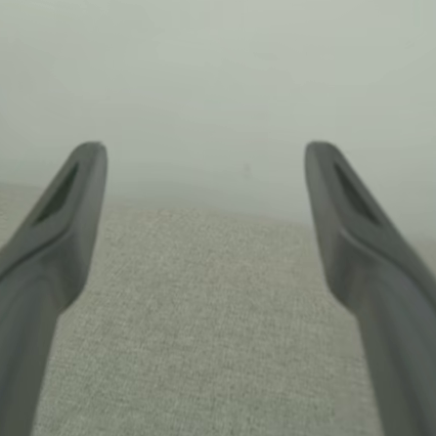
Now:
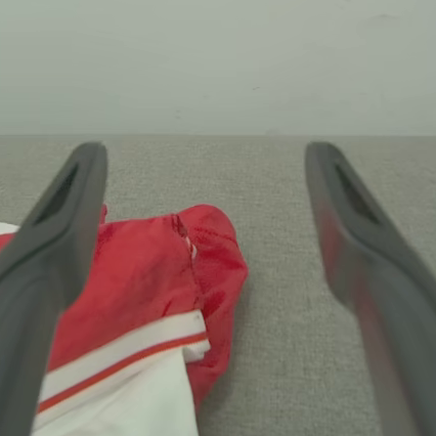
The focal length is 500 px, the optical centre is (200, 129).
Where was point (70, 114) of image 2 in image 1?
[114, 161]
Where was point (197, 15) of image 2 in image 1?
[282, 57]
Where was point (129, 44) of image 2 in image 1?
[193, 85]
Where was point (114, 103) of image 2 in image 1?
[167, 155]
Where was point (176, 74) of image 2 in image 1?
[248, 127]
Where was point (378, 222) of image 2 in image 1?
on the gripper
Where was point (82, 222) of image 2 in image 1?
on the gripper
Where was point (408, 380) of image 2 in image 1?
on the gripper
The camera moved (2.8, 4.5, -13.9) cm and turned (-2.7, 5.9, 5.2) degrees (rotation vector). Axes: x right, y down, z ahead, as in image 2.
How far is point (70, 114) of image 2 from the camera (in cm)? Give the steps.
In image 1: (114, 161)
Lens distortion: small
With the camera's turn undone = (114, 161) rotated by (2.7, -5.9, -5.2) degrees = (62, 148)
Parallax in y = 148 − 114 = 34 px
Pixels from centre = 148 − 129 = 19 px
Depth = (focal length × move down − pixels from centre × move ahead) / parallax = (500 × 4.5 − 19 × (-13.9)) / 34 = (2250 − (-264.1)) / 34 = 2514.1 / 34 = 73.9 cm
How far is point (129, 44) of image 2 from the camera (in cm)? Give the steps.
In image 1: (193, 85)
Lens distortion: small
With the camera's turn undone = (193, 85) rotated by (2.7, -5.9, -5.2) degrees = (136, 64)
Parallax in y = 64 − 44 = 20 px
Pixels from centre = 64 − 129 = -65 px
Depth = (focal length × move down − pixels from centre × move ahead) / parallax = (500 × 4.5 − (-65) × (-13.9)) / 20 = (2250 − 903.5) / 20 = 1346.5 / 20 = 67.3 cm
